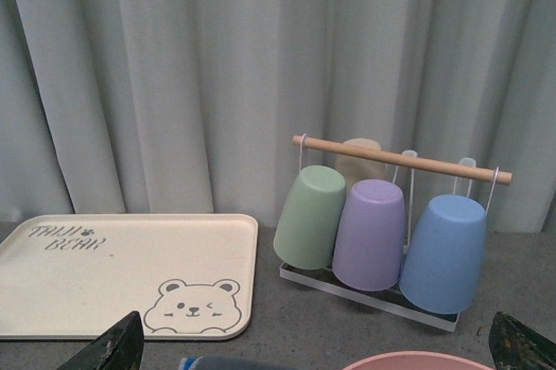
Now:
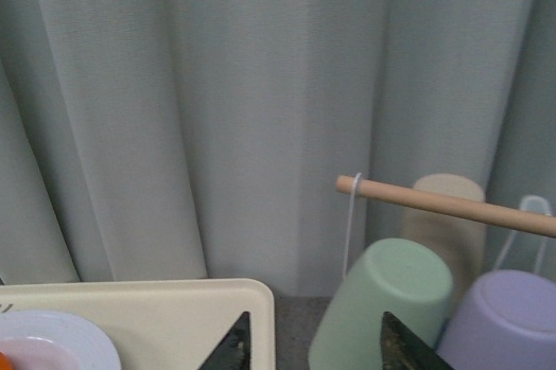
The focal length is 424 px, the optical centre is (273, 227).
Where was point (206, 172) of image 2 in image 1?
[216, 137]
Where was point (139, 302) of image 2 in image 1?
[167, 226]
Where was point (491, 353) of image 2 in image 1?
[357, 214]
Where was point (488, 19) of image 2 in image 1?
[388, 45]
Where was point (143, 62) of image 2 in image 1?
[181, 64]
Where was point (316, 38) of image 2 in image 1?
[285, 54]
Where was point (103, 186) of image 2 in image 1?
[150, 142]
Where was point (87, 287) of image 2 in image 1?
[132, 216]
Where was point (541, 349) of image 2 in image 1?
[377, 208]
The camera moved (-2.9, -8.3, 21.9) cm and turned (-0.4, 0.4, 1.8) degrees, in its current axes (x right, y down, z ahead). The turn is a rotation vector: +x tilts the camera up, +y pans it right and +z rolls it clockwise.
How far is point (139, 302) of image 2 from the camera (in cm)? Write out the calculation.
Same point in image 1: (167, 226)
Lens distortion: small
Corrected for the turn = (167, 226) rotated by (0.4, -0.4, -1.8) degrees = (164, 226)
Disparity in y = 226 − 302 = -76 px
Pixels from centre = 226 − 227 = -1 px
Depth = (focal length × move down − pixels from centre × move ahead) ÷ disparity = (424 × (-8.3) − (-1) × 21.9) ÷ (-76) = (-3519.2 − (-21.9)) ÷ (-76) = -3497.3 ÷ (-76) = 46.0 cm
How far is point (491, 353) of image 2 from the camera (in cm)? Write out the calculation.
Same point in image 1: (357, 214)
Lens distortion: small
Corrected for the turn = (357, 214) rotated by (0.4, -0.4, -1.8) degrees = (353, 208)
Disparity in y = 208 − 353 = -145 px
Pixels from centre = 208 − 227 = -19 px
Depth = (focal length × move down − pixels from centre × move ahead) ÷ disparity = (424 × (-8.3) − (-19) × 21.9) ÷ (-145) = (-3519.2 − (-416.1)) ÷ (-145) = -3103.1 ÷ (-145) = 21.4 cm
